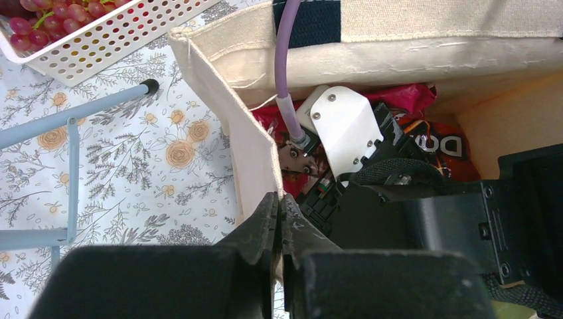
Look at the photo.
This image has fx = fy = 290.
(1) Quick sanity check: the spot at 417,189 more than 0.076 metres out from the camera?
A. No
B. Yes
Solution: B
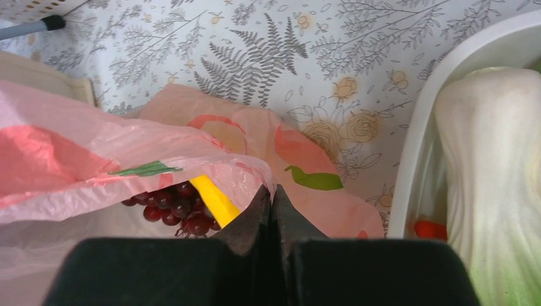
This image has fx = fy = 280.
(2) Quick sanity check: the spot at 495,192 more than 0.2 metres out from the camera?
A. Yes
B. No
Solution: B
